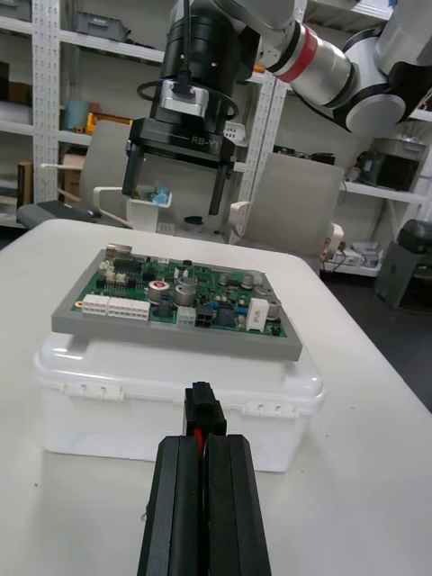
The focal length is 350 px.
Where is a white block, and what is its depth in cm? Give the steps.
Pixel: (258, 310)
Edge pixels: (254, 329), (260, 299)
Apparent span = √((260 − 254)² + (329 − 299)²) = 31 px
Actual span ≈ 2.5 cm
Depth = focal length × actual span / apparent span = 350 × 2.5 / 31 = 28.2 cm
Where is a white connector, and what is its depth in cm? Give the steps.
Pixel: (90, 302)
Edge pixels: (83, 303), (107, 305)
Apparent span = √((107 − 83)² + (305 − 303)²) = 24 px
Actual span ≈ 1.8 cm
Depth = focal length × actual span / apparent span = 350 × 1.8 / 24 = 26.2 cm
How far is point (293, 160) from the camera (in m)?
1.872
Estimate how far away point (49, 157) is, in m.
2.275
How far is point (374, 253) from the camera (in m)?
2.830
